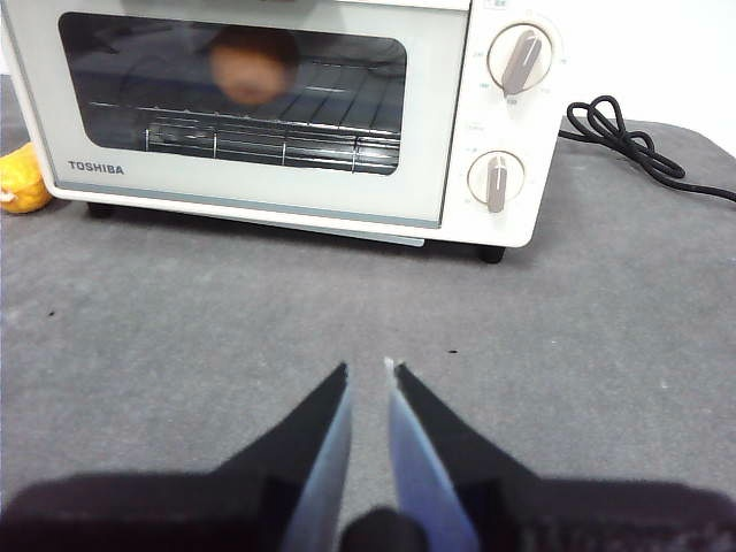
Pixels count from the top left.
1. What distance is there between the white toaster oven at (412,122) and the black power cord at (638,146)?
around 387 mm
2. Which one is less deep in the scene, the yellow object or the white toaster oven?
the white toaster oven
